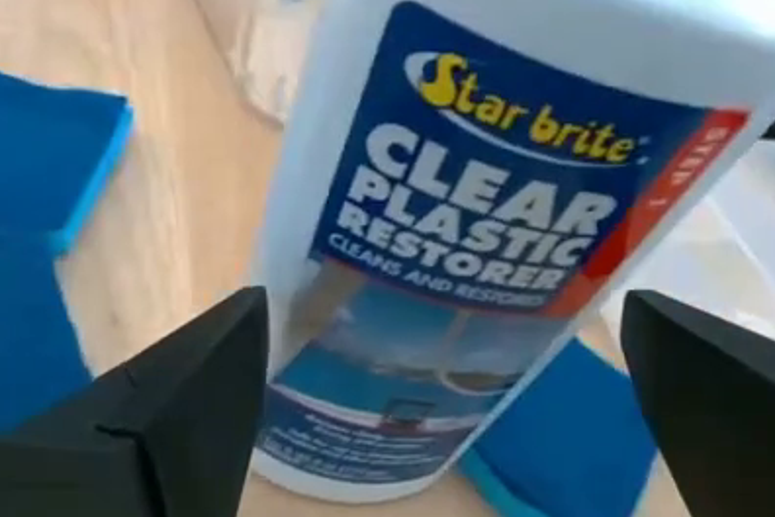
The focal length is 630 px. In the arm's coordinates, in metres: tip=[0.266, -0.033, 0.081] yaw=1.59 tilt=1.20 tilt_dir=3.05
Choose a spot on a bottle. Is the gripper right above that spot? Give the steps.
Bottle: at (519, 224)
Spot straight below the gripper: (455, 313)
Error right in the picture: about 0.003 m
Error up in the picture: about 0.002 m
Picture right, in the arm's axes = (cos(yaw), sin(yaw)) = (cos(1.59), sin(1.59)) = (-0.019, 1.000)
Picture up, in the arm's axes = (-sin(yaw), cos(yaw)) = (-1.000, -0.019)
Move = error right * picture right + error up * picture up = 0.003 * (-0.019, 1.000) + 0.002 * (-1.000, -0.019) = (-0.002, 0.003) m
New position = tip + move = (0.266, -0.033) + (-0.002, 0.003) = (0.264, -0.030) m
Length of the move = sqrt((-0.002)^2 + 0.003^2) = 0.004 m
Lined up (within 0.02 m)? 0.004 < 0.02, so yes
